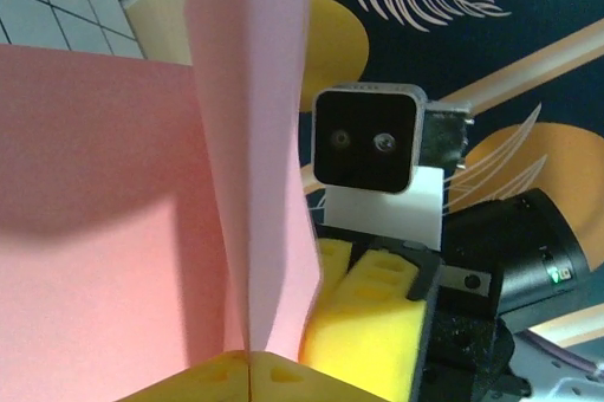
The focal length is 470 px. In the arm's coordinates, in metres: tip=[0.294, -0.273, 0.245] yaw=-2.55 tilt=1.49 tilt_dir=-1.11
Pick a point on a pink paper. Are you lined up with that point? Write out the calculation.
Pink paper: pixel (268, 280)
Where the gripper would land if lowered straight down: below the image
Offset right in the image ≈ -0.005 m
Offset up in the image ≈ 0.018 m
Image right, in the arm's axes = (cos(yaw), sin(yaw)) = (cos(-2.55), sin(-2.55)) = (-0.830, -0.558)
Image up, in the arm's axes = (-sin(yaw), cos(yaw)) = (0.558, -0.830)
Move = offset right × image right + offset up × image up = -0.005 × (-0.830, -0.558) + 0.018 × (0.558, -0.830) = (0.014, -0.012) m
Goal = tip + move = (0.294, -0.273) + (0.014, -0.012) = (0.308, -0.285) m
Length of the move = √(0.014² + (-0.012)²) = 0.018 m
Lined up (within 0.02 m)? 0.018 < 0.02, so yes
